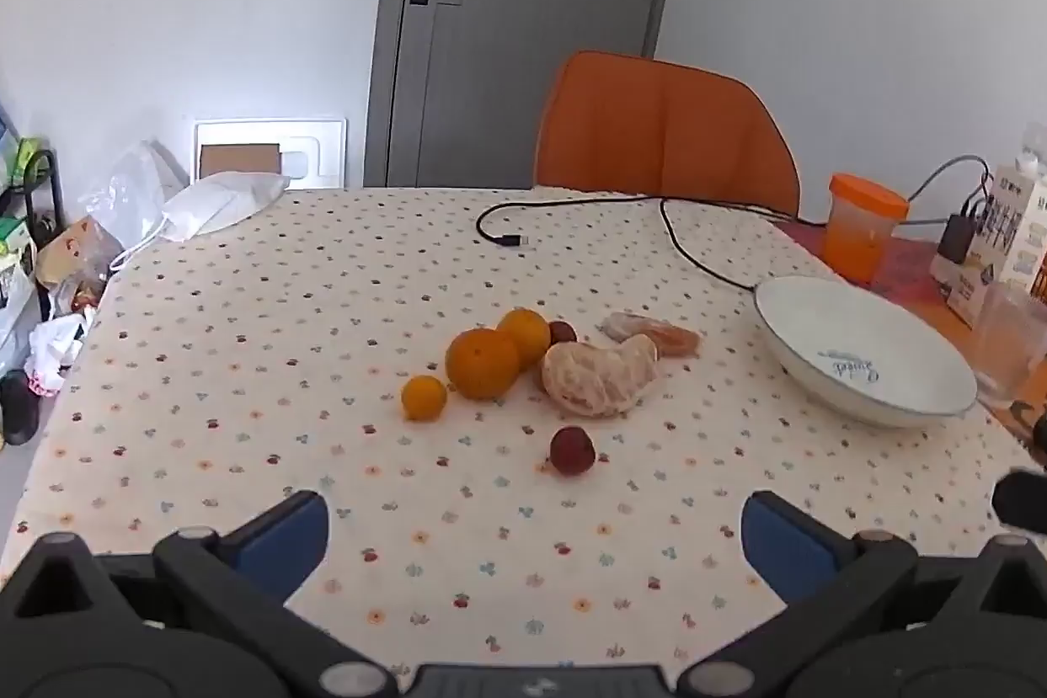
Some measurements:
> Sliding a ruler held flat across the picture from its bottom edge upward, which of the orange-lidded jar or the small orange fruit located at (x=483, y=357) does the ruler reach first? Answer in JSON.
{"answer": "the small orange fruit"}
> After mirroring the image horizontally, which of the two has the smaller x coordinate, the orange-lidded jar or the small orange fruit located at (x=483, y=357)? Answer in JSON.
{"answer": "the orange-lidded jar"}
> Scanning this image right to left, as in Arabic, would you reach the orange-lidded jar before or after the centre? Answer in JSON.
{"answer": "before"}
